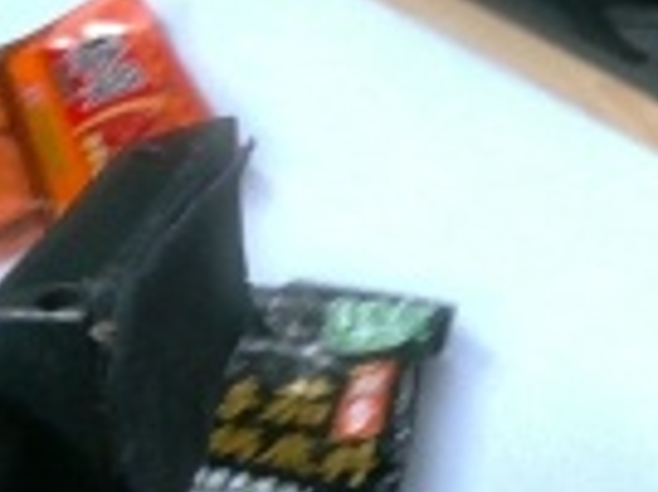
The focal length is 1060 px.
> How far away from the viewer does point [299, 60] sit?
Roughly 56.7 cm from the viewpoint.
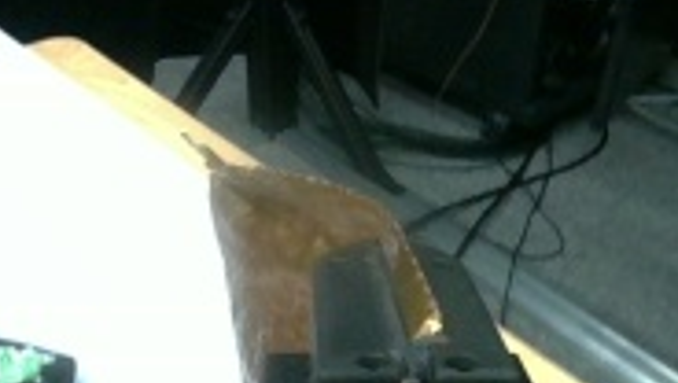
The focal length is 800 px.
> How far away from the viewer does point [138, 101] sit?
Roughly 60.1 cm from the viewpoint.
